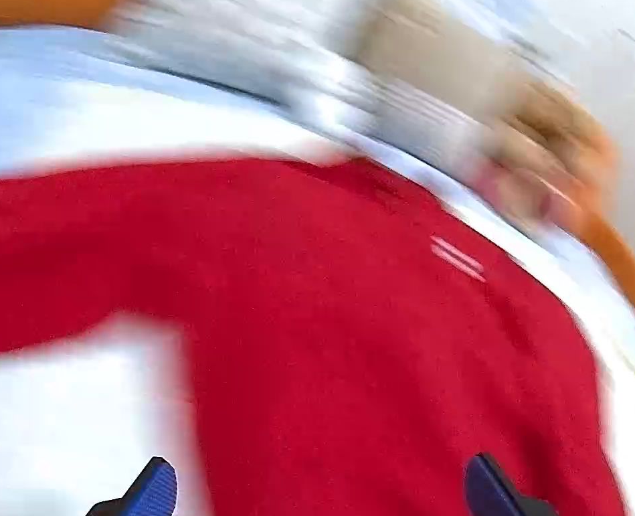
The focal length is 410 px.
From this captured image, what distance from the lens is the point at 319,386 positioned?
0.877ft

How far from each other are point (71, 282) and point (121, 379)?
86 millimetres

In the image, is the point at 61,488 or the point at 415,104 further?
the point at 415,104

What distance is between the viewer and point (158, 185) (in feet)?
1.205

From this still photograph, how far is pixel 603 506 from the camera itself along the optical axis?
29.4 cm

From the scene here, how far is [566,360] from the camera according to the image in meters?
0.458

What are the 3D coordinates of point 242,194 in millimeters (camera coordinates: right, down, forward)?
(-73, -64, 402)

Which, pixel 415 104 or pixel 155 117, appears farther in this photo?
pixel 415 104

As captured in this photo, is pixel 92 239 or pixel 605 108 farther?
pixel 605 108

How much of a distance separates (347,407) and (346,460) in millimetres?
40

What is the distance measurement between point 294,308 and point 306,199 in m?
0.173

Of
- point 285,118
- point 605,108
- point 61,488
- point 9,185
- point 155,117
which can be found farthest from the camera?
point 605,108

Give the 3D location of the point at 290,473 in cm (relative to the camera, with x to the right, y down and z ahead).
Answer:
(-1.6, 12.3, 21.4)

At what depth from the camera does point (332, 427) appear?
248 mm

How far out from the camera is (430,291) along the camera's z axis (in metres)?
0.422

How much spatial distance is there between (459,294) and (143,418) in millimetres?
357

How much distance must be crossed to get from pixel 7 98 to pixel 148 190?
31.8cm

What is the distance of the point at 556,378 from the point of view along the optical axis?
1.386 ft

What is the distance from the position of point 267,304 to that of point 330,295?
62 millimetres

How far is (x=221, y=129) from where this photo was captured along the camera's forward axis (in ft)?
1.771

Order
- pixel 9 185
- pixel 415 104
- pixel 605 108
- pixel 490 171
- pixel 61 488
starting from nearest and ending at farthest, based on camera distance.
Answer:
pixel 61 488, pixel 9 185, pixel 415 104, pixel 490 171, pixel 605 108

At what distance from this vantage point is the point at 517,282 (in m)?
0.550

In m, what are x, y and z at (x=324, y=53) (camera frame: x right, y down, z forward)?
(0.012, -0.380, 0.695)
